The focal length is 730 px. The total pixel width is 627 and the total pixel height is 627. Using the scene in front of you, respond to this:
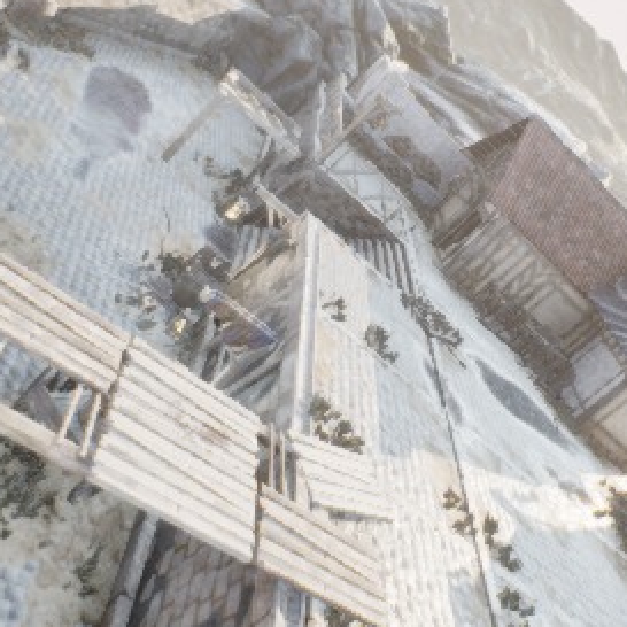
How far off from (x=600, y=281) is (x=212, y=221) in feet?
46.0

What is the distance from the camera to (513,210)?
79.8ft

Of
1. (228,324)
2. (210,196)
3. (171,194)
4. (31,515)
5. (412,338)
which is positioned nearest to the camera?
(31,515)

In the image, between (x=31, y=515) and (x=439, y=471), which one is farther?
(x=439, y=471)

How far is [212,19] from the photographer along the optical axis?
32035 millimetres

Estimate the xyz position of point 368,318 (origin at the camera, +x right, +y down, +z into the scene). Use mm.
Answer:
(1370, 48, 17045)

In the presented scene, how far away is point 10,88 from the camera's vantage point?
19.8 meters

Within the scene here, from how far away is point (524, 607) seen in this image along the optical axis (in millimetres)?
12639

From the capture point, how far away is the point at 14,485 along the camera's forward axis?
1135 centimetres

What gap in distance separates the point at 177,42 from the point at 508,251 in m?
17.2

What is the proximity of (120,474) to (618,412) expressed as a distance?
19.4 m

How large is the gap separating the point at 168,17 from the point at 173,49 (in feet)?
7.18

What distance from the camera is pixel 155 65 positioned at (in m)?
29.5

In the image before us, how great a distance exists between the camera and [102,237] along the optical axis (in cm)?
1791

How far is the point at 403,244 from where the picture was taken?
24261 mm

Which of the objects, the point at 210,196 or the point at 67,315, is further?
the point at 210,196

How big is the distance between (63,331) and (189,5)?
24.9 m

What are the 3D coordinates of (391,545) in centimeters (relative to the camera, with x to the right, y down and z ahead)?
(122, 338, 1103)

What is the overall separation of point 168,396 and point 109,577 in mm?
3920

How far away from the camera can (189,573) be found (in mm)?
10654

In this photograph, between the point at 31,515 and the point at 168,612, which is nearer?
the point at 168,612

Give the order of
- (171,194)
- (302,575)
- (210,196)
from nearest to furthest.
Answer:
(302,575)
(171,194)
(210,196)

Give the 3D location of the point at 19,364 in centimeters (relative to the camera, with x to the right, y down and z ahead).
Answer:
(-491, 80, 1330)
